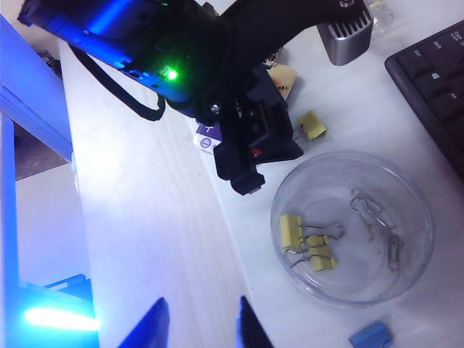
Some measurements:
(1) Gripper pointing at the yellow clip located at (312, 125) with under 2 in of offset from its axis? Return a boolean.
Solution: False
(2) quick check: the keyboard located at (428, 70) left or right of the tool tip
Answer in a sentence.
Solution: The side of the gripper that the keyboard located at (428, 70) is on is the right.
(3) The yellow clip located at (312, 125) is how far from the camera? A rough figure will do. Answer in a sentence.
Solution: The yellow clip located at (312, 125) appears at a camera distance of 12 in.
(4) Work out how far the keyboard located at (428, 70) is from the camera's viewpoint. A rough figure will do. Answer in a sentence.
Solution: Along the camera's viewing axis, the keyboard located at (428, 70) is 11 in out.
